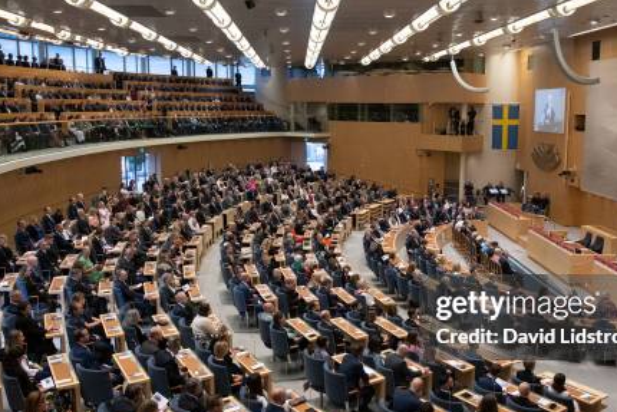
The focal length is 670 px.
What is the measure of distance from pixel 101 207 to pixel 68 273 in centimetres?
587

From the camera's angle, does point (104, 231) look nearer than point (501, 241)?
Yes

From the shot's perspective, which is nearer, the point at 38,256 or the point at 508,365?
the point at 508,365

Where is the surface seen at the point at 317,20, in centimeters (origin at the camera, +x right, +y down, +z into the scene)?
(25, -468, 1695)

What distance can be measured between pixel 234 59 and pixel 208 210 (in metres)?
13.2

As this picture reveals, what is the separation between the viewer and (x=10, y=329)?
9.38 meters

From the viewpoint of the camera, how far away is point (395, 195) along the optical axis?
1118 inches

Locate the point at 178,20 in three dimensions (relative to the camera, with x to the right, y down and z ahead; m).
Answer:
(-3.27, -4.67, 17.10)

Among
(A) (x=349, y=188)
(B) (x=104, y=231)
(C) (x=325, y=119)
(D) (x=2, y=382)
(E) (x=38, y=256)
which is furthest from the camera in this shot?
(C) (x=325, y=119)

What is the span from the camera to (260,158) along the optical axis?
3890 centimetres

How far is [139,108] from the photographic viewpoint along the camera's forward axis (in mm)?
30033

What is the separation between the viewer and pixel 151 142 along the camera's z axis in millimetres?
26458

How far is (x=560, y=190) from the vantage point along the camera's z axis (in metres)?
23.7

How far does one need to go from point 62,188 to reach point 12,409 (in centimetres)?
1450

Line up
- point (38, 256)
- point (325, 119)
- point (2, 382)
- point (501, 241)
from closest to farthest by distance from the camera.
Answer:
1. point (2, 382)
2. point (38, 256)
3. point (501, 241)
4. point (325, 119)

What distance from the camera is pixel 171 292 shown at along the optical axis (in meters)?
12.4

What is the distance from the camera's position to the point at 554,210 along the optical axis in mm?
24050

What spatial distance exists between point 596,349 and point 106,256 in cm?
1068

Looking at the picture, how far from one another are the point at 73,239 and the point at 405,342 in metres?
9.78

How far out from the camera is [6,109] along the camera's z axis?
772 inches

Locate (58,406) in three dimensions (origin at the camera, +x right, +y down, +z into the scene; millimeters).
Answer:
(-2949, 2373, 7958)

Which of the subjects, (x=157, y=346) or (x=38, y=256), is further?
(x=38, y=256)

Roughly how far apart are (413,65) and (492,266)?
64.9 feet
